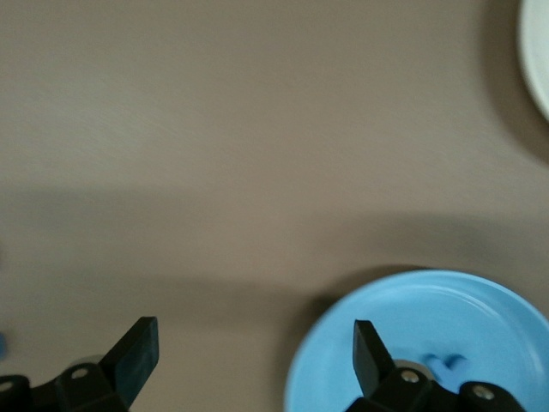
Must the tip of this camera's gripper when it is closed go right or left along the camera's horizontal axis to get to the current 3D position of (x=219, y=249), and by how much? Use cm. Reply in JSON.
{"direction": "left", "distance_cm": 3.3}

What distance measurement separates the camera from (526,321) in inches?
8.97

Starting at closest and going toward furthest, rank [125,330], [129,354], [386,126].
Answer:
[129,354] → [386,126] → [125,330]

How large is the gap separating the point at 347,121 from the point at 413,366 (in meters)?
0.187

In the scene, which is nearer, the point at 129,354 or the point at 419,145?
the point at 129,354

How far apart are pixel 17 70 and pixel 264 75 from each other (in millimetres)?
182

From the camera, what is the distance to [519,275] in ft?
0.804

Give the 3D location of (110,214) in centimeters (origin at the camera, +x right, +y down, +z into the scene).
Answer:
(-12.6, 0.3, 25.0)

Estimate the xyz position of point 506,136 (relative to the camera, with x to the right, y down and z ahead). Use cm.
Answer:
(16.4, -5.3, 23.6)

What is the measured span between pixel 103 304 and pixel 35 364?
0.253 feet

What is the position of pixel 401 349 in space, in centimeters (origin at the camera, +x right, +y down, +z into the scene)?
(9.4, 10.5, 24.8)

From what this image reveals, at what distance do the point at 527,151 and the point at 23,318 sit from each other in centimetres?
40.2

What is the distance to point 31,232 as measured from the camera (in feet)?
0.831

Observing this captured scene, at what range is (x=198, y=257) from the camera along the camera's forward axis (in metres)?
0.251

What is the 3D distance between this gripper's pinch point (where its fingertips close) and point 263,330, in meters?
0.096

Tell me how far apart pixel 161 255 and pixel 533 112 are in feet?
0.949

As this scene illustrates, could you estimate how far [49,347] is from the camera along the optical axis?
0.262 metres

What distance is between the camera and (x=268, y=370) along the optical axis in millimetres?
258

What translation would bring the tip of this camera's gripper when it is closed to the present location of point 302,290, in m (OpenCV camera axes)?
(0.029, -0.001, 0.087)

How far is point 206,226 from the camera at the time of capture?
0.248 meters

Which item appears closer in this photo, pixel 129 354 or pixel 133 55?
pixel 129 354

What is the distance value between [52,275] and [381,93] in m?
0.283

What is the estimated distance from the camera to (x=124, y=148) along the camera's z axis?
24.5 cm

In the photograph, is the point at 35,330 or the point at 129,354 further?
the point at 35,330

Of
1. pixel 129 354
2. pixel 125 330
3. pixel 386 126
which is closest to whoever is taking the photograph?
pixel 129 354

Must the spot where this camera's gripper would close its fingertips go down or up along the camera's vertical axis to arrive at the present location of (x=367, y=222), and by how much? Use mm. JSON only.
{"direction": "up", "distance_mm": 53}

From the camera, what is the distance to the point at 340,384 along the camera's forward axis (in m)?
0.252
